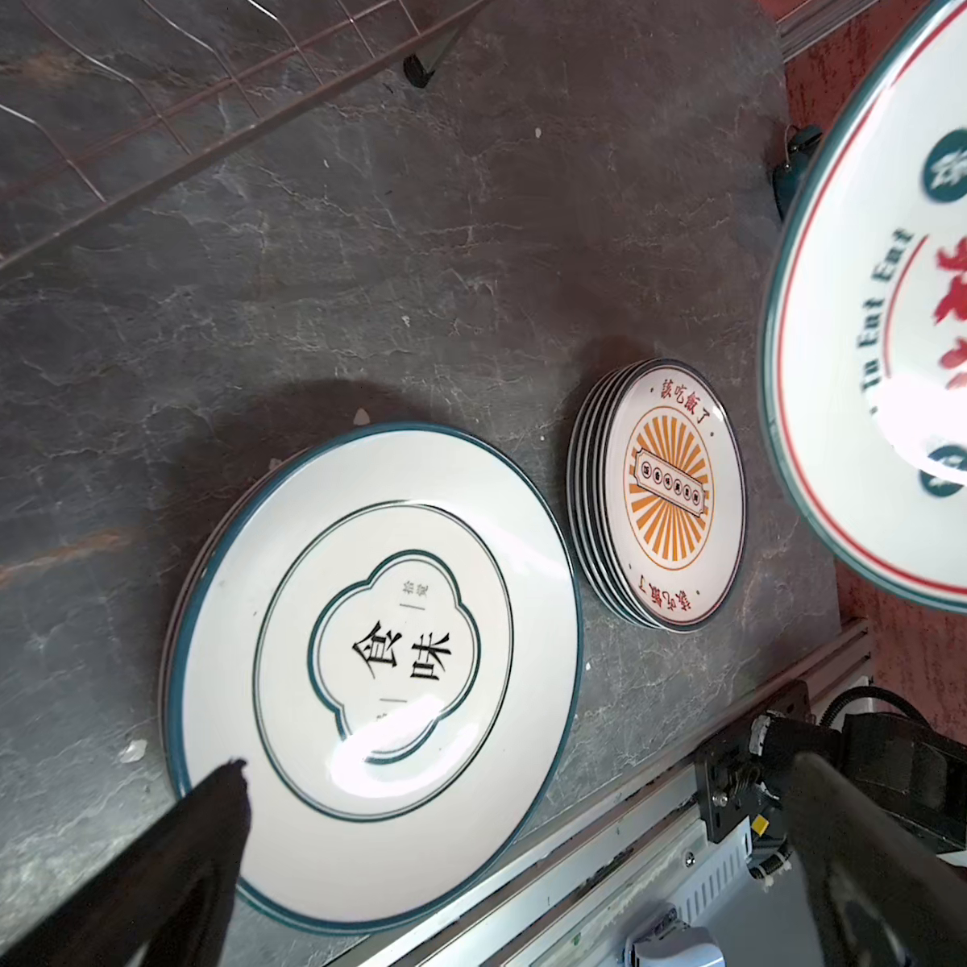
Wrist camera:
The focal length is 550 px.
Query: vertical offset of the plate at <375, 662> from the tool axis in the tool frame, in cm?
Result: down 9.3 centimeters
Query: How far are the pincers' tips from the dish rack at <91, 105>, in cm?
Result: 27.9 centimeters
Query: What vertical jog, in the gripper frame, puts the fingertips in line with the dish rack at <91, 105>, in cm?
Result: up 11.5 centimeters
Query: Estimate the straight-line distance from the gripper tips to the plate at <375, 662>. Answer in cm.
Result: 16.9 centimeters
